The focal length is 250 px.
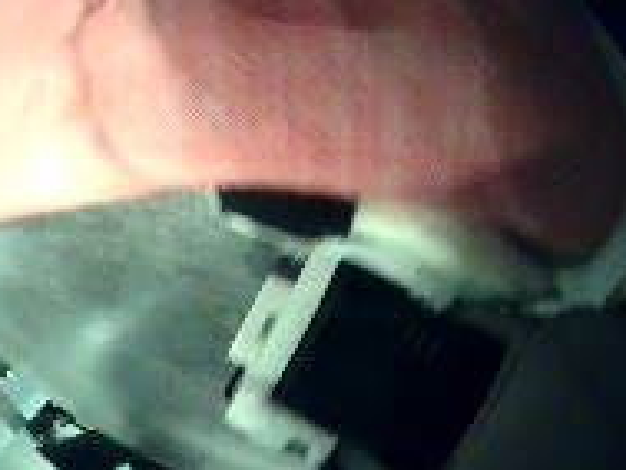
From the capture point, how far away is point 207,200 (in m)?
0.060

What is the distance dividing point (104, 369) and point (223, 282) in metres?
0.113

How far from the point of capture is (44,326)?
0.292ft

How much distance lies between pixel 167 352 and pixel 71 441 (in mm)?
614

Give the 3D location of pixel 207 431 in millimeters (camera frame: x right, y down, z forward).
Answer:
(-53, 112, 104)

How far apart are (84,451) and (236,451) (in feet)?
1.797

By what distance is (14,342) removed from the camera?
0.109 metres

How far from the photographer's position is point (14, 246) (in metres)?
0.069

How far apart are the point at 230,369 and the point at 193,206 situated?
0.063m

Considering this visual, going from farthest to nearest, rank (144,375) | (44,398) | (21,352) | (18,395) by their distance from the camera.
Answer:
(44,398)
(18,395)
(21,352)
(144,375)

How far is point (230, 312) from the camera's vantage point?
72mm

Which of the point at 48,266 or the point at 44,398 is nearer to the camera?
the point at 48,266

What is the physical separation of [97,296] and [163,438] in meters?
0.134

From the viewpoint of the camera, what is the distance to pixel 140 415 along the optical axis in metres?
0.110

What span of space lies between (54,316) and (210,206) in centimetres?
12.7

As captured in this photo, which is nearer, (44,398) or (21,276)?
(21,276)

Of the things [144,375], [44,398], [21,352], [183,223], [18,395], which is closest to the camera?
[183,223]

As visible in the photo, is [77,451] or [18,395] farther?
[77,451]

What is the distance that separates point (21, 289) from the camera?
8.0cm

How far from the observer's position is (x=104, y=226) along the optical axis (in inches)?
2.52

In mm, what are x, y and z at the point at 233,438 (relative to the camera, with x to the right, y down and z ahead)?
(-36, 111, 104)

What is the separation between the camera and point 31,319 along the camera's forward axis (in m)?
0.089

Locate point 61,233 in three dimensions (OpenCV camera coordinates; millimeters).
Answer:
(-96, -6, 66)
